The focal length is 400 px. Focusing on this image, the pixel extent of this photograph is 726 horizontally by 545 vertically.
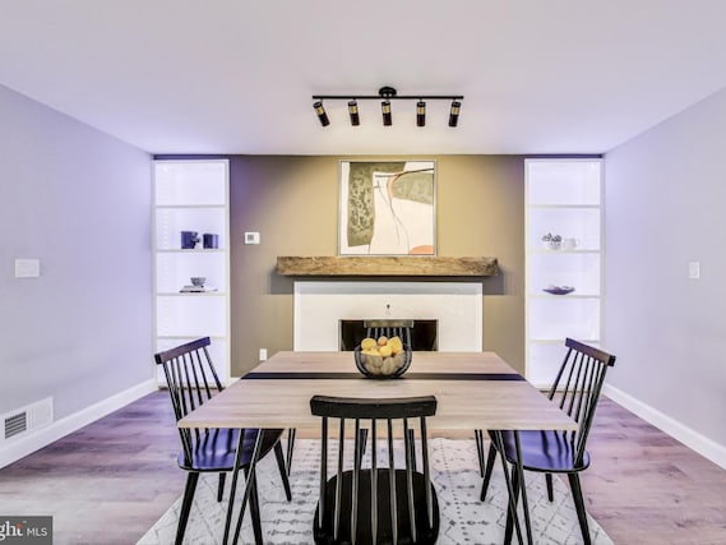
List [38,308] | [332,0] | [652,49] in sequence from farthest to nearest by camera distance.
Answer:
1. [38,308]
2. [652,49]
3. [332,0]

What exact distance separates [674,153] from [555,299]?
1660mm

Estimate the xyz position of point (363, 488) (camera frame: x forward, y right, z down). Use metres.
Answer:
(1.52, 0.00, 0.82)

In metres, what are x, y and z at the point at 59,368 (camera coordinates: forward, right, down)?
(2.95, -2.19, 0.69)

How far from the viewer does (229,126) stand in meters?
3.23

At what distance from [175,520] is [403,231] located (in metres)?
2.88

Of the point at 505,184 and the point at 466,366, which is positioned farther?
the point at 505,184

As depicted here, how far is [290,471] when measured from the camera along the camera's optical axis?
2.38 m

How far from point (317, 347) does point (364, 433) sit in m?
2.16

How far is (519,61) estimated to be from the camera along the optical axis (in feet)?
7.08

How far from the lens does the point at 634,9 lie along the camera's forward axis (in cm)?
170

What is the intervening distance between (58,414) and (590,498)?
138 inches

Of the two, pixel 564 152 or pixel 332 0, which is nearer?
pixel 332 0

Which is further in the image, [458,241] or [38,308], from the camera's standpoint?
[458,241]

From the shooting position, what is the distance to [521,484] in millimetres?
1550

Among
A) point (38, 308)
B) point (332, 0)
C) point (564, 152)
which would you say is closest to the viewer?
point (332, 0)

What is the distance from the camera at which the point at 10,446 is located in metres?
2.55

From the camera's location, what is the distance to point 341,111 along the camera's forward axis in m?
2.87

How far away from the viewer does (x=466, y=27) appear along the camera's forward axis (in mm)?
1855

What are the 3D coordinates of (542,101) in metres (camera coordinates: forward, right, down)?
(2.66, 1.21, -1.15)

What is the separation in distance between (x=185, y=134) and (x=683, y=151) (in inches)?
151

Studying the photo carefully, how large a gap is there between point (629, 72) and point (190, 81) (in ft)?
8.40

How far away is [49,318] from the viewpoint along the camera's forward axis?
286 cm
